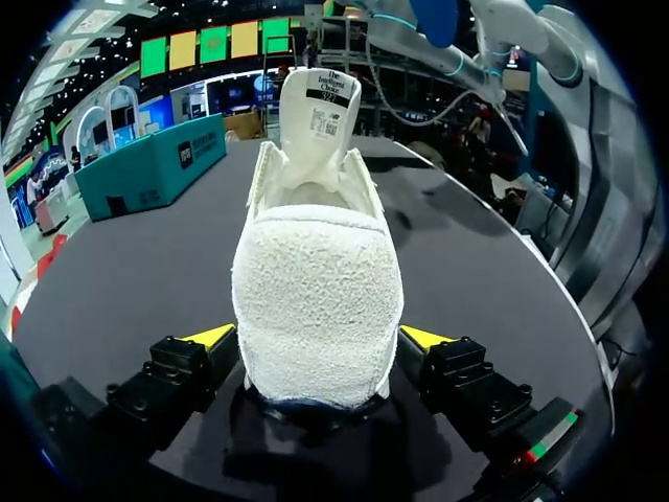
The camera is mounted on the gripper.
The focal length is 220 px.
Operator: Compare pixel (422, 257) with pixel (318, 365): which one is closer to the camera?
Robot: Pixel (318, 365)
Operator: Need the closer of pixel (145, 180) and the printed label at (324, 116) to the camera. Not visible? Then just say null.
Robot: The printed label at (324, 116)
